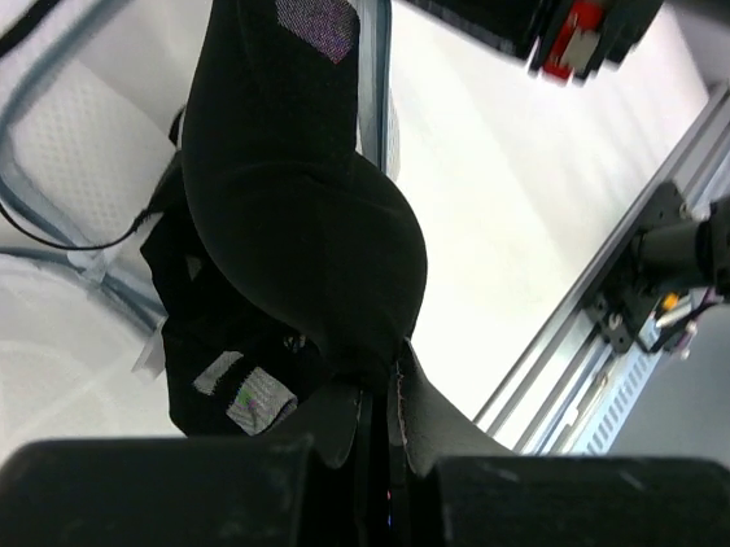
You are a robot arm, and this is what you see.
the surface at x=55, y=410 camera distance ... 9.2in
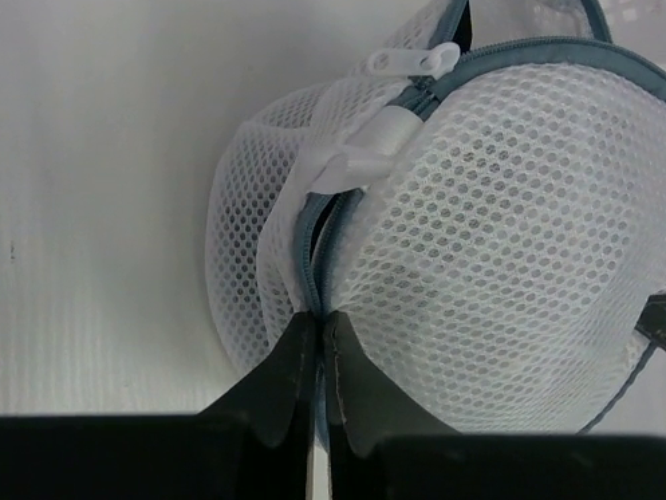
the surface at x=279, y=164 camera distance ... 6.2in
